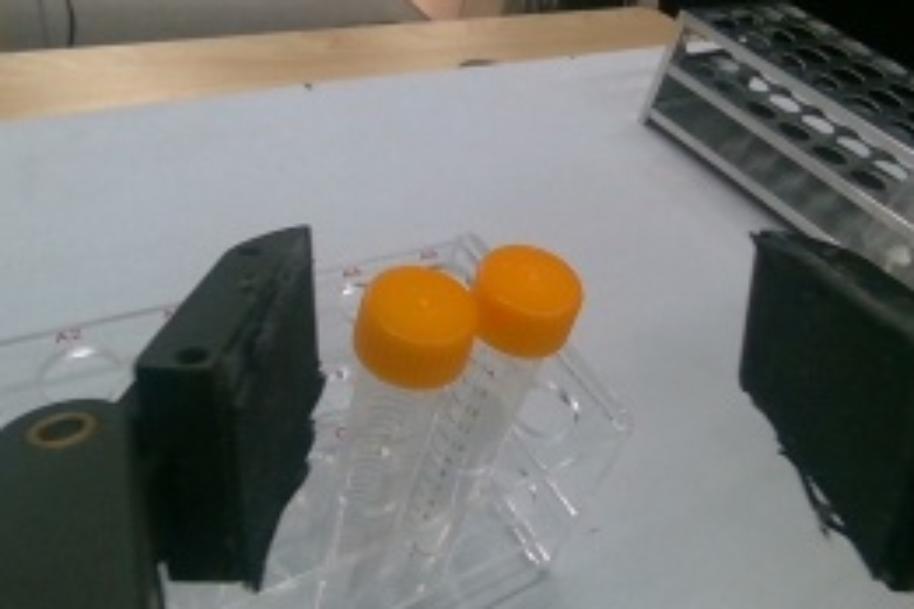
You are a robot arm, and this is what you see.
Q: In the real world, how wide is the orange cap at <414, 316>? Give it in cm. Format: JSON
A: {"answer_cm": 2.0}
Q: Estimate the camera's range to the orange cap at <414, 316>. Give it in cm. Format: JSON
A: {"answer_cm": 12.9}
